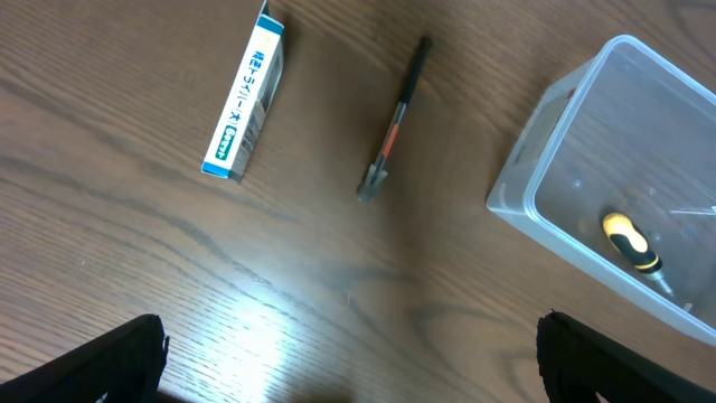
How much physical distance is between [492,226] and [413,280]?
0.343 ft

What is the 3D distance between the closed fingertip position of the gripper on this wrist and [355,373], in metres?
0.30

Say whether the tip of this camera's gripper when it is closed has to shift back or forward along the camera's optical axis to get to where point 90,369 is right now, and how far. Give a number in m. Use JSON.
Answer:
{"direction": "back", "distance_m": 0.027}

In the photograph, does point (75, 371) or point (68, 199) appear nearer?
point (75, 371)

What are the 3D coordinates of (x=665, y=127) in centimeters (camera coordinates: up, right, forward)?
(8.9, 36.0, 42.5)

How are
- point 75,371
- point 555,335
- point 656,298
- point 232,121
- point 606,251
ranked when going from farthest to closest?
point 606,251 → point 656,298 → point 232,121 → point 555,335 → point 75,371

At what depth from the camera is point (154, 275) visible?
343mm

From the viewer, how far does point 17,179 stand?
0.33 m

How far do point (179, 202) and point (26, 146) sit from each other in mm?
144

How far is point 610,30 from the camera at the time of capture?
0.42m

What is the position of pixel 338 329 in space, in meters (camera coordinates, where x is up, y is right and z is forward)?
(-0.128, -0.023, 0.366)

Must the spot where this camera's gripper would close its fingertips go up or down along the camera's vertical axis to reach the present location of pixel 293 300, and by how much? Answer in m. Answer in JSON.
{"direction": "down", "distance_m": 0.064}

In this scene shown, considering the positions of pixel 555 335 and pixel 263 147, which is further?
pixel 263 147

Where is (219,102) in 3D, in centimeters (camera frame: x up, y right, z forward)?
(9.8, -13.9, 35.6)

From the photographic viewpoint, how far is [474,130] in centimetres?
39.3

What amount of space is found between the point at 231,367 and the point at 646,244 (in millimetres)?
454

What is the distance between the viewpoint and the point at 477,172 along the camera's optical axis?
0.39 m

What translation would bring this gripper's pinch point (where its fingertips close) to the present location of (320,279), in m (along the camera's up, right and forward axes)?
(-0.043, -0.039, 0.269)

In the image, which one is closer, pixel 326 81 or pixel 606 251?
pixel 326 81

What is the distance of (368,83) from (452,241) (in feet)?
0.61

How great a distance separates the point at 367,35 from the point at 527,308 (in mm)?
339

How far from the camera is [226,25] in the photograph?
35.9cm

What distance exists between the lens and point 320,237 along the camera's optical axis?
366 mm

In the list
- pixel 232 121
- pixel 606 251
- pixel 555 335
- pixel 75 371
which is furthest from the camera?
pixel 606 251

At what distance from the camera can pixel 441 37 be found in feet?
1.28

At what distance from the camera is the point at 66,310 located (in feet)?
1.09

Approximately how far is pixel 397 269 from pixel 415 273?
20 mm
